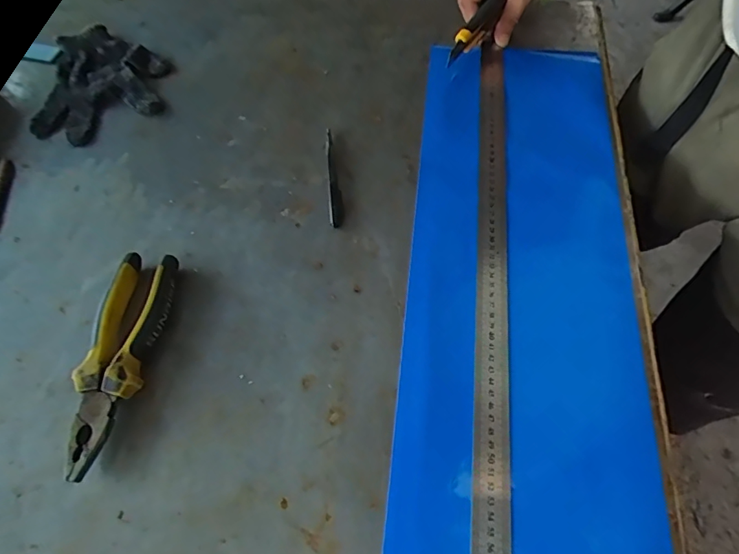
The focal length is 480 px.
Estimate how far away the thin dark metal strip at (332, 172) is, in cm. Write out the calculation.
Edge pixels: (330, 129), (335, 228)
Real size across the line of sight ≈ 10.4 cm
Apparent size = √((335 − 330)² + (228 − 129)²) = 99 px
Distance = focal length × real size ÷ apparent size = 480 × 10.4 ÷ 99 = 50.4 cm
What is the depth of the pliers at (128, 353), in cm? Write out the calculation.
Edge pixels: (166, 255), (69, 482)
Real size across the line of sight ≈ 20.8 cm
Apparent size = √((166 − 69)² + (482 − 255)²) = 247 px
Distance = focal length × real size ÷ apparent size = 480 × 20.8 ÷ 247 = 40.4 cm
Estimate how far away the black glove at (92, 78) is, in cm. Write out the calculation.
Edge pixels: (40, 109), (164, 109)
Real size across the line of sight ≈ 15.0 cm
Apparent size = 164 − 40 = 124 px
Distance = focal length × real size ÷ apparent size = 480 × 15.0 ÷ 124 = 58.1 cm
